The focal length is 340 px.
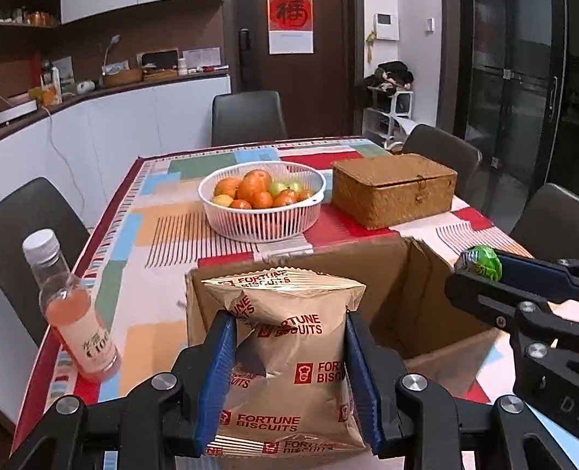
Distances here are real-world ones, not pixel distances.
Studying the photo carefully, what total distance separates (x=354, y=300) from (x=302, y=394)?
4.2 centimetres

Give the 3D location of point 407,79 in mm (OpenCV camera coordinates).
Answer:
(812, -1069, 2021)

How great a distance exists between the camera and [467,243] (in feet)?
1.899

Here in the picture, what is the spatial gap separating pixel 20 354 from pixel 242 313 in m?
1.185

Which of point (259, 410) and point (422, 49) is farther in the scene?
point (422, 49)

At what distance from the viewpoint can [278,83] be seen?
2276 millimetres

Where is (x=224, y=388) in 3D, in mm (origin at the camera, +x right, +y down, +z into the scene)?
(-19, 45, 90)

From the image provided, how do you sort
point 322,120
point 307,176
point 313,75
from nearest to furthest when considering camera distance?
1. point 307,176
2. point 313,75
3. point 322,120

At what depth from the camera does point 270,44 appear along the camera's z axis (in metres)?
2.109

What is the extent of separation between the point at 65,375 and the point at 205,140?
1.749 m

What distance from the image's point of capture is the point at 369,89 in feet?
7.211

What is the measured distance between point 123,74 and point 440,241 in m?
1.936

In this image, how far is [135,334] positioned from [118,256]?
0.693 feet

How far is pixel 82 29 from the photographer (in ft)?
5.138

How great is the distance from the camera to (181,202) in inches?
30.07

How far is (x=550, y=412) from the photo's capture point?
6.3 centimetres

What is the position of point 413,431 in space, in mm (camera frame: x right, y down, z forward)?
(27, 43, 60)

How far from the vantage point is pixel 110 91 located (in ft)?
5.285

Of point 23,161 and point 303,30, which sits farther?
point 303,30

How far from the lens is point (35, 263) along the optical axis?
0.836 feet

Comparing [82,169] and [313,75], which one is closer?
[82,169]

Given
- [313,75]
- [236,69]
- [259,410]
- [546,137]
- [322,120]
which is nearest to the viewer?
[259,410]

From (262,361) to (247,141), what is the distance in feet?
5.436
